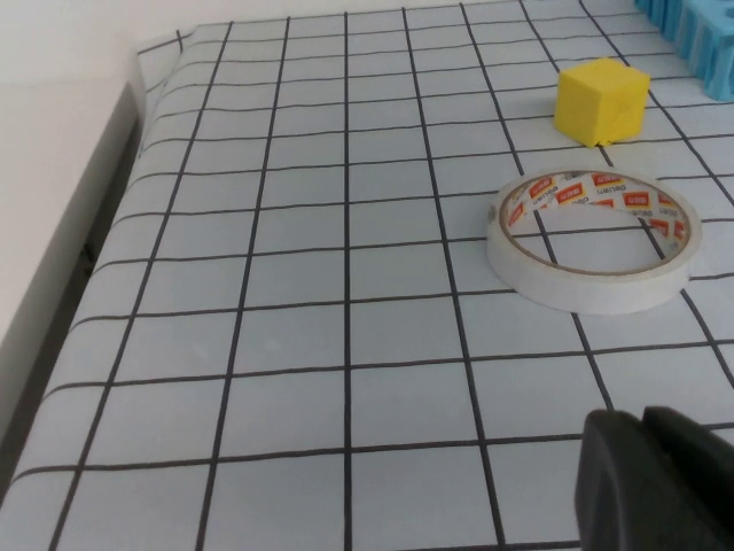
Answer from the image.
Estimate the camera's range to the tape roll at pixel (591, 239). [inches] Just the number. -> 13.5
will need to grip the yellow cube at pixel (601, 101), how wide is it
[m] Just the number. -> 0.049
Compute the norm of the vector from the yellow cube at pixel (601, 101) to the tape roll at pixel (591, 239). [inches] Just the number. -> 3.7
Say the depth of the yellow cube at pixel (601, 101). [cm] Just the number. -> 38.8
